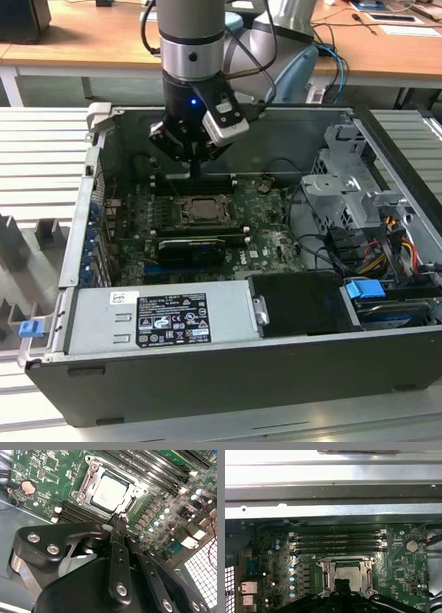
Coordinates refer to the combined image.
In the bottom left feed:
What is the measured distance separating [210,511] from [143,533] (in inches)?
4.16

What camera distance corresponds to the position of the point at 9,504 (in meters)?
0.218

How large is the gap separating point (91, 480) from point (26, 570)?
6.18 inches

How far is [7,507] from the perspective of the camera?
8.44 inches

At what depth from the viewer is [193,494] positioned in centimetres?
19.3

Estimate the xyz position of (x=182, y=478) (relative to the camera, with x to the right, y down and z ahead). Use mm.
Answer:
(103, -73, 184)

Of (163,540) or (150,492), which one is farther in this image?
(163,540)

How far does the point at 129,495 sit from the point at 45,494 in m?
0.132

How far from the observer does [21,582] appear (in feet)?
0.248

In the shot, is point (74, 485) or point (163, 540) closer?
point (74, 485)

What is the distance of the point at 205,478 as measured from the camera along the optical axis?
189 mm

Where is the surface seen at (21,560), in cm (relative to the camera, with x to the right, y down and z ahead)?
(-4.4, 1.5, 6.8)

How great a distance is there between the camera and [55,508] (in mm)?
225

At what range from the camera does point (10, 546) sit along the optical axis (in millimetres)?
166

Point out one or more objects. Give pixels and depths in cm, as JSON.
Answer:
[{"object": "cpu cover", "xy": [88, 471], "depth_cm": 18.7}, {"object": "coin battery", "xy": [28, 487], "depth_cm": 20.2}]

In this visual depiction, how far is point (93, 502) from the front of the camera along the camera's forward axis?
0.697 feet

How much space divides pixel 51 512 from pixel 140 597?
0.207 m

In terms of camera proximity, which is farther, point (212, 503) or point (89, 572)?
point (212, 503)
